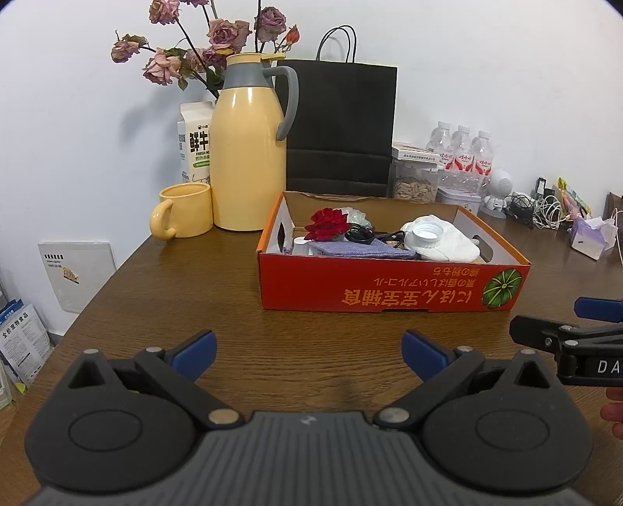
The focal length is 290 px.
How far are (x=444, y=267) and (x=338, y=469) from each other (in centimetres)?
27.4

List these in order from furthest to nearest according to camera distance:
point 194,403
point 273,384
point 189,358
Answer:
1. point 273,384
2. point 189,358
3. point 194,403

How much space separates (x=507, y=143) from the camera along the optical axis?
2.153 ft

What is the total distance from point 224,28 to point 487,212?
2.533 feet

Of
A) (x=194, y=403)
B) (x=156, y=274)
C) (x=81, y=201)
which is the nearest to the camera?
(x=194, y=403)

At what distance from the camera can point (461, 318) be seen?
0.304 metres

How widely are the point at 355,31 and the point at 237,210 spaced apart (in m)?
0.527

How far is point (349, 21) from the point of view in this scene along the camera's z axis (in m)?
0.523

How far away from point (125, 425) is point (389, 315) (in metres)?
0.294

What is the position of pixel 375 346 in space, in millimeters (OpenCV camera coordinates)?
(64, 84, 269)

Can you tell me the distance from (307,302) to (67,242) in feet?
3.215

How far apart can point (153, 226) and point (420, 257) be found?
388 mm

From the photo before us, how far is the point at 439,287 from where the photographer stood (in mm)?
294

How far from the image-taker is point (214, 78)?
1.601 feet

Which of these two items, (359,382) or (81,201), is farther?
(81,201)

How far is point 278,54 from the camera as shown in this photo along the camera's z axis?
0.378m

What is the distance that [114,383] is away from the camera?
0.206 ft

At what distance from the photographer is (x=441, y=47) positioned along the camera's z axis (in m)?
0.543

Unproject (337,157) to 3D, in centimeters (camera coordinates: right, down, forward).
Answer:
(5.7, -21.5, 58.5)

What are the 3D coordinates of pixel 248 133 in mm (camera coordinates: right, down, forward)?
(-98, -200, 425)

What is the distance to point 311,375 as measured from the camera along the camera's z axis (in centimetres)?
23.7

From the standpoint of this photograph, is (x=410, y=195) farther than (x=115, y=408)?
Yes
